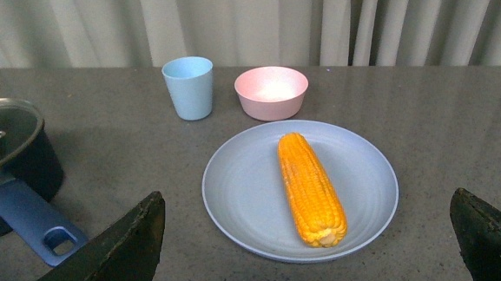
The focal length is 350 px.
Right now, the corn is twenty-four centimetres from the gripper tips.
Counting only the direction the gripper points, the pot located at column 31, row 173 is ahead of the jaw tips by twenty-one centimetres.
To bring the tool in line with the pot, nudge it left.
